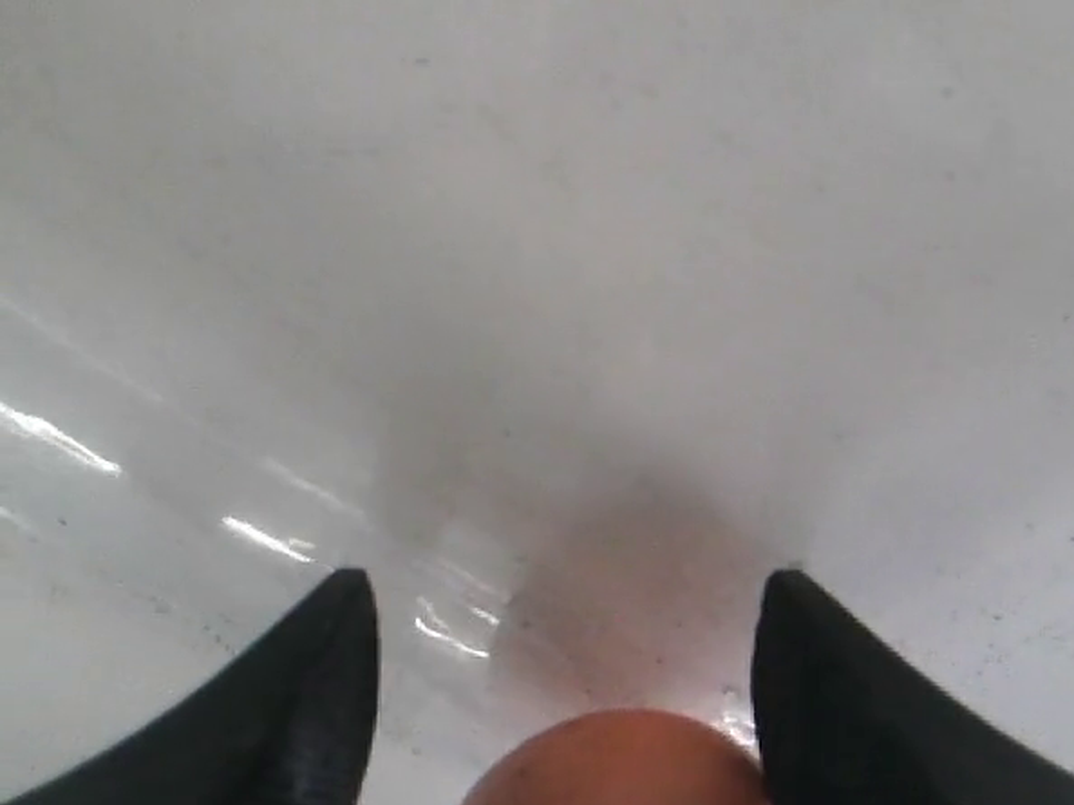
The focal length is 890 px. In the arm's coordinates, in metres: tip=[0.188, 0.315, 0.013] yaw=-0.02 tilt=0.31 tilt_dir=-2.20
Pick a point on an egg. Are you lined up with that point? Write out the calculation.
Egg: at (615, 796)
Going straight down, the gripper lands at: (584, 579)
Error right in the image ≈ 0.009 m
Error up in the image ≈ -0.005 m
Image right, in the arm's axes = (cos(yaw), sin(yaw)) = (cos(-0.02), sin(-0.02)) = (1.000, -0.020)
Image up, in the arm's axes = (-sin(yaw), cos(yaw)) = (0.020, 1.000)
Move = error right * image right + error up * image up = 0.009 * (1.000, -0.020) + (-0.005) * (0.020, 1.000) = (0.009, -0.005) m
Target = tip + move = (0.188, 0.315) + (0.009, -0.005) = (0.197, 0.310) m
Distance to move = sqrt(0.009^2 + (-0.005)^2) = 0.010 m
Lined up (within 0.02 m)? 0.010 < 0.02, so yes
